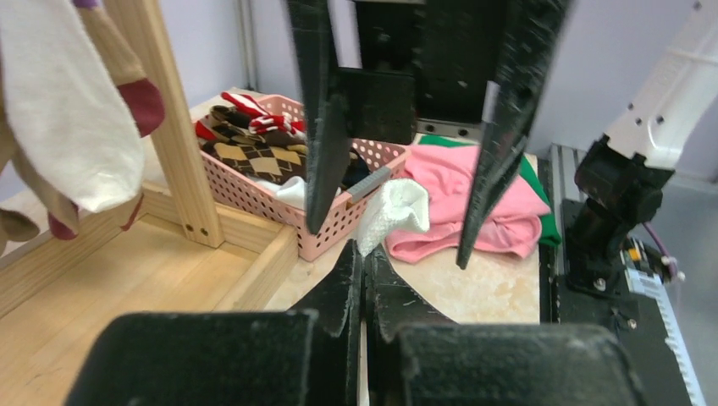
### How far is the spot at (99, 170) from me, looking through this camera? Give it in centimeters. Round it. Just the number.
26

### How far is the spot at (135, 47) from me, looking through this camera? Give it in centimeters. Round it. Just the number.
31

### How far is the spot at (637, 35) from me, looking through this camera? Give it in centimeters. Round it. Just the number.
60

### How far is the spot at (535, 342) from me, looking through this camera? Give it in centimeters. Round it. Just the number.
3

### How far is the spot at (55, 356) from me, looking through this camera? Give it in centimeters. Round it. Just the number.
33

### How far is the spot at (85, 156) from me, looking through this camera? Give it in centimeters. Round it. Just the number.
25

